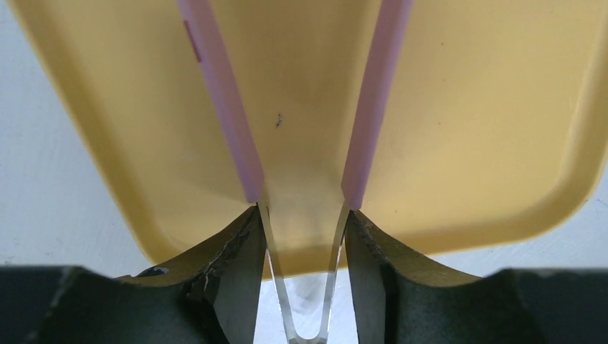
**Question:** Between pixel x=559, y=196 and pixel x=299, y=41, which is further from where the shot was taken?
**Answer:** pixel x=559, y=196

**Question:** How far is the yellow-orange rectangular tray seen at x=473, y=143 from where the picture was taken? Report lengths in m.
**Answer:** 0.143

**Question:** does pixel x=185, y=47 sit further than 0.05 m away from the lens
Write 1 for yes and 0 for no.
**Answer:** 1

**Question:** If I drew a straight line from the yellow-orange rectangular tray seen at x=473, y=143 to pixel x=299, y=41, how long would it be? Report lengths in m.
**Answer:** 0.091

